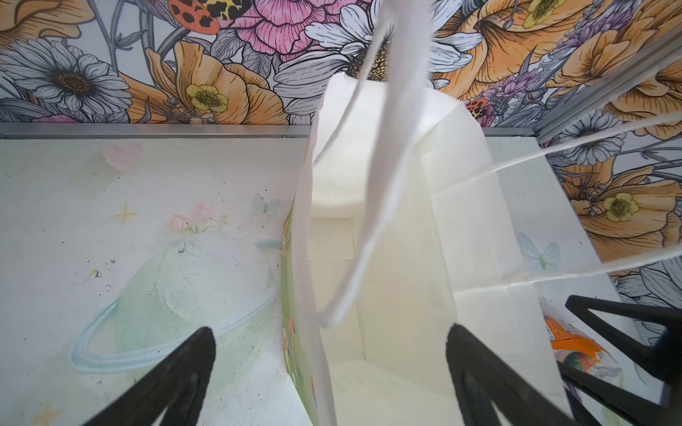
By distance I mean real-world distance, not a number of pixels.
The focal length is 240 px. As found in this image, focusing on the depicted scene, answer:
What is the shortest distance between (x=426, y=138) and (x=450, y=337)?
0.174 metres

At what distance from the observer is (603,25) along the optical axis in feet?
1.346

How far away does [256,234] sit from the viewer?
14.83 inches

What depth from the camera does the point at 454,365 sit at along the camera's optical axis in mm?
92

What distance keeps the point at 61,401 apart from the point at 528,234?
771 mm

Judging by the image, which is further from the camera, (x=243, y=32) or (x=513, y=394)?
(x=243, y=32)

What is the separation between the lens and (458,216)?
19.3 centimetres

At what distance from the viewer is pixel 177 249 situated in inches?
13.51

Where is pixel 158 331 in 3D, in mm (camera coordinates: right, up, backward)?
(-221, -151, -304)

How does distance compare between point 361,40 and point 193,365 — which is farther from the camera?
point 361,40

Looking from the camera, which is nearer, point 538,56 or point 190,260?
point 190,260

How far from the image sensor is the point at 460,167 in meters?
0.196

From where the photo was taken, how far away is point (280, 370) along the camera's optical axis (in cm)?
31.9

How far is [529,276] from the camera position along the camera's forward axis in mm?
148

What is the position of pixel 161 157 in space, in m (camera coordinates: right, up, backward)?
(-0.275, 0.071, -0.386)

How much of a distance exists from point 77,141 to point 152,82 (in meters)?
0.147

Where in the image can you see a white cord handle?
[387, 166]

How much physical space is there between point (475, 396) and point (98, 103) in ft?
1.791
